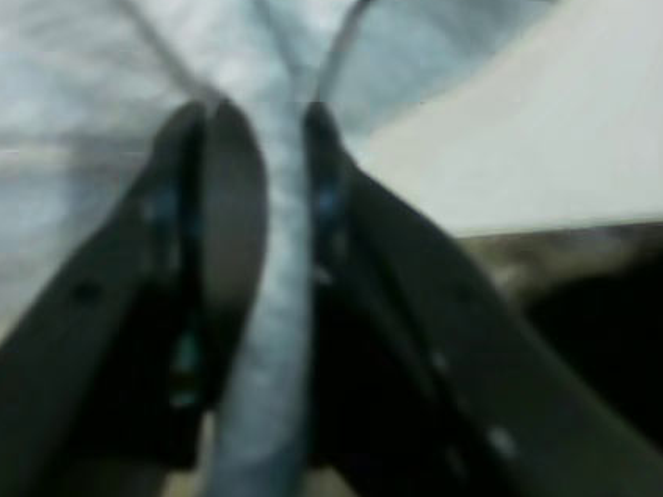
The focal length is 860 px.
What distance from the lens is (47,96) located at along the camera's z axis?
0.433ft

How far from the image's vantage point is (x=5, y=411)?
0.068m

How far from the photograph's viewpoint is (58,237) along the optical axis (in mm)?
137

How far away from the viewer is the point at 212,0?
4.63 inches

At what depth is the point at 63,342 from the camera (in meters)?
0.077

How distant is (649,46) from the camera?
0.505 ft

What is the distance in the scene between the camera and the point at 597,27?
15.1 centimetres
